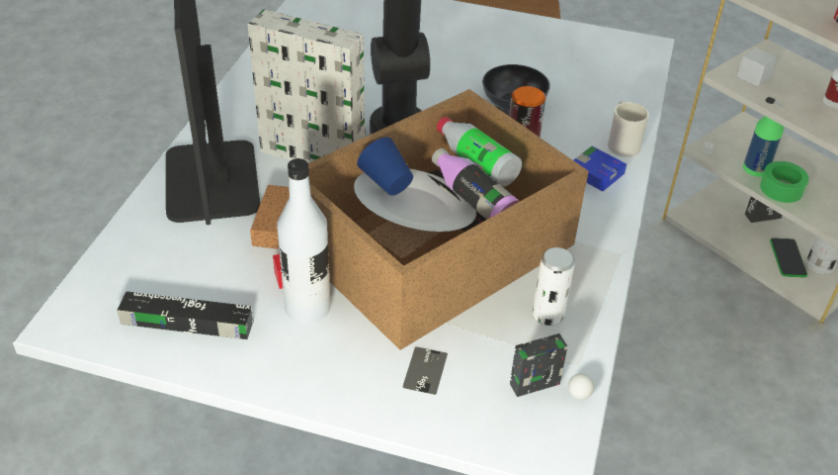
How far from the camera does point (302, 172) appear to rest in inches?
55.24

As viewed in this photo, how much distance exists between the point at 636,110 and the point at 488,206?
19.67 inches

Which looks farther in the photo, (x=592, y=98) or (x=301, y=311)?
(x=592, y=98)

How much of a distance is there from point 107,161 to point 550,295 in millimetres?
1826

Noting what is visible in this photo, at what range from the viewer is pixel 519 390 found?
1.48 m

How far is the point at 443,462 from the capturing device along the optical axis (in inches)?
55.84

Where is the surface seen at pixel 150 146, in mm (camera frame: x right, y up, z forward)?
(-824, 278, 2988)

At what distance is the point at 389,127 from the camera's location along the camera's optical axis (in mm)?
1700

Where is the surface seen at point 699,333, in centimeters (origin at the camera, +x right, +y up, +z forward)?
(71.9, -24.7, 249.5)

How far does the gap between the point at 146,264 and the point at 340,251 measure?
0.36 meters

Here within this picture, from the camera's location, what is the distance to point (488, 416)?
1463 mm

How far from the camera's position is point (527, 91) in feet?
6.16

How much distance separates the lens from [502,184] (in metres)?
1.66

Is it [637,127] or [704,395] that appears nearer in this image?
[637,127]

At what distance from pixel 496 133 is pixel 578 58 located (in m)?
0.53

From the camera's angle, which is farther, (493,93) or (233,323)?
(493,93)

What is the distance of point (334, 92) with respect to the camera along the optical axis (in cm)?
173.8
